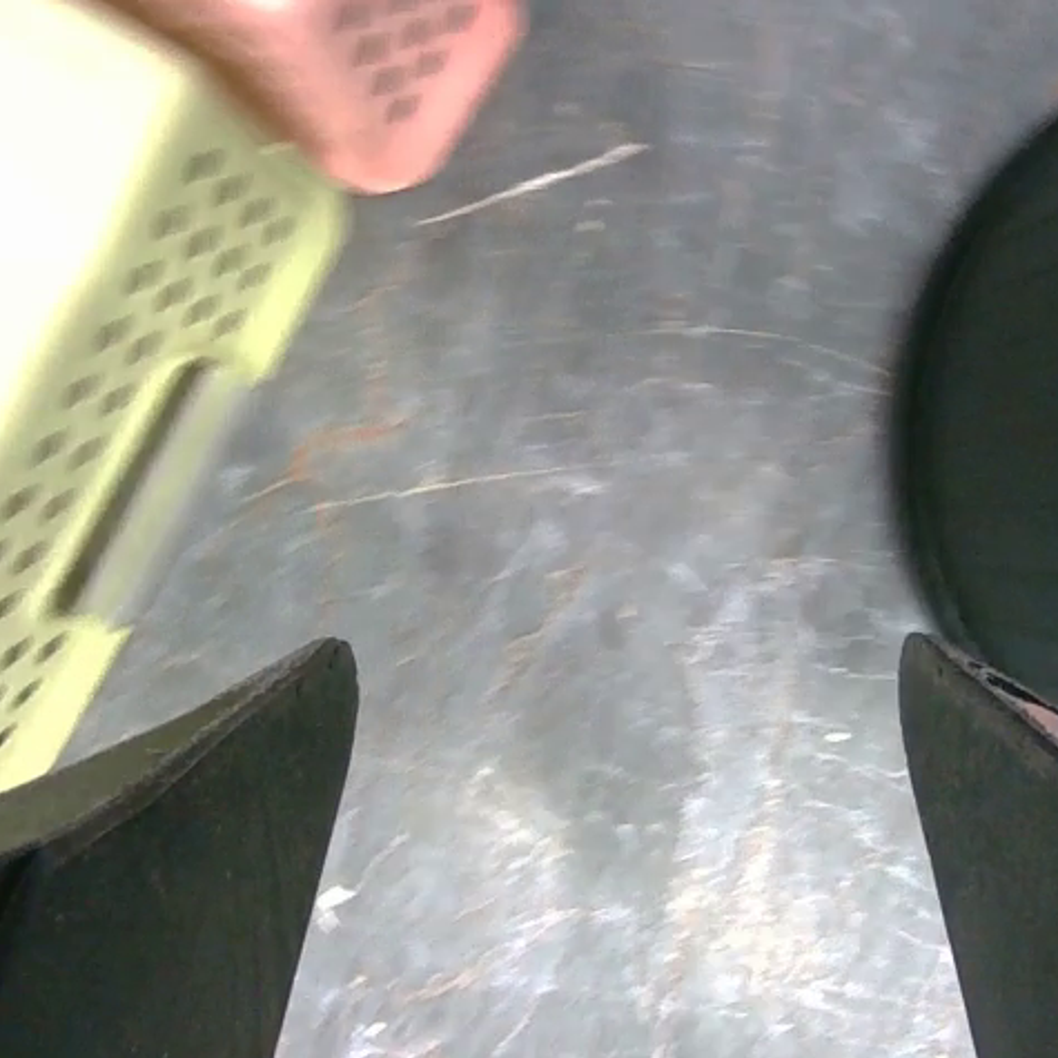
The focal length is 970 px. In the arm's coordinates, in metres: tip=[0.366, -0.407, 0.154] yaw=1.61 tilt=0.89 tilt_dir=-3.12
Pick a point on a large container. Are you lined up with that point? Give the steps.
Large container: pixel (5, 243)
Spot straight below the gripper: (618, 603)
Error right in the image ≈ -0.125 m
Error up in the image ≈ 0.081 m
Image right, in the arm's axes = (cos(yaw), sin(yaw)) = (cos(1.61), sin(1.61)) = (-0.039, 0.999)
Image up, in the arm's axes = (-sin(yaw), cos(yaw)) = (-0.999, -0.039)
Move = error right × image right + error up × image up = -0.125 × (-0.039, 0.999) + 0.081 × (-0.999, -0.039) = (-0.076, -0.128) m
New position = tip + move = (0.366, -0.407) + (-0.076, -0.128) = (0.290, -0.535) m
Distance to move = √((-0.076)² + (-0.128)²) = 0.149 m
Lined up (within 0.02 m)? 0.149 ≥ 0.02, so no
